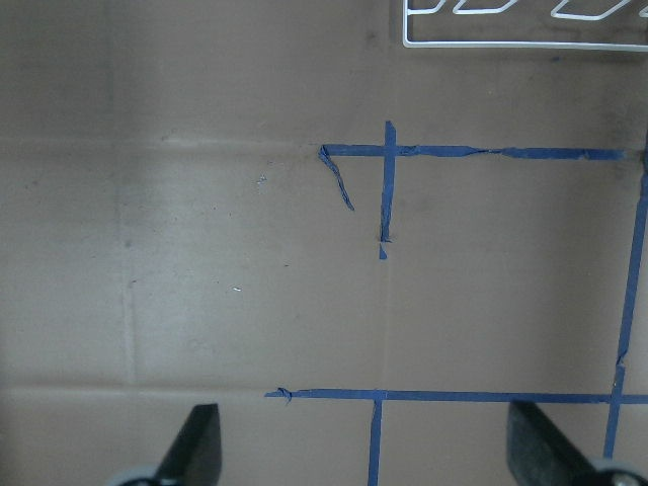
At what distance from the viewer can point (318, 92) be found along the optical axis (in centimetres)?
42.2

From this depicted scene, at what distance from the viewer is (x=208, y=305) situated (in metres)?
0.457

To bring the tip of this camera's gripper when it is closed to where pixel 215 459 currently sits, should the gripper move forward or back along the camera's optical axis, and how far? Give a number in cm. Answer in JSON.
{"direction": "back", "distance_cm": 2.2}

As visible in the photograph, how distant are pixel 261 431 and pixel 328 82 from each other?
13.70 inches

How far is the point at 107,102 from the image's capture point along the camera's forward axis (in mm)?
425

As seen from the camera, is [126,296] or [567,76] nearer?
[567,76]

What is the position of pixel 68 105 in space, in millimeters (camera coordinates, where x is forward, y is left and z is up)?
(425, 233, 124)

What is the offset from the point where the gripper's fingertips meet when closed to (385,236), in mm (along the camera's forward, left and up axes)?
(284, -44, 64)

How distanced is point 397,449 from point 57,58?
0.493 m

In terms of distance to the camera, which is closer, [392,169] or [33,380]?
[392,169]

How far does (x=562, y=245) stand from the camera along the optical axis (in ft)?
1.460

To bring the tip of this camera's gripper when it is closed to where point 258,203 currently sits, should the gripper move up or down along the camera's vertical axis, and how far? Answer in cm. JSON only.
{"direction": "up", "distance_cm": 9.5}

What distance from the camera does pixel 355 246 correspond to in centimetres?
44.7

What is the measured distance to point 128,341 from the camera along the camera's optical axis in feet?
1.523

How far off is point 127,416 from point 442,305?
33.7cm

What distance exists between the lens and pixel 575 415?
474 mm

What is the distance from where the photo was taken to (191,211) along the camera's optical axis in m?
0.441

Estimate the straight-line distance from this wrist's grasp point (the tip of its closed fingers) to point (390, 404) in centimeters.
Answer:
33.5

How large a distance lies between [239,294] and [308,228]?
93mm

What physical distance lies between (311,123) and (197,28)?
0.128 m

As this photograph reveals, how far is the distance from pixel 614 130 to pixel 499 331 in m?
0.213

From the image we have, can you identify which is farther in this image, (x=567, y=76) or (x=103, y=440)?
(x=103, y=440)

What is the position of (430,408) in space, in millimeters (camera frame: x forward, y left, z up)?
(474, -105, -167)

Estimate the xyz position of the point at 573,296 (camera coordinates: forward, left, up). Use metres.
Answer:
(0.453, -0.238, -0.051)

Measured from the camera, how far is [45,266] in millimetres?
451
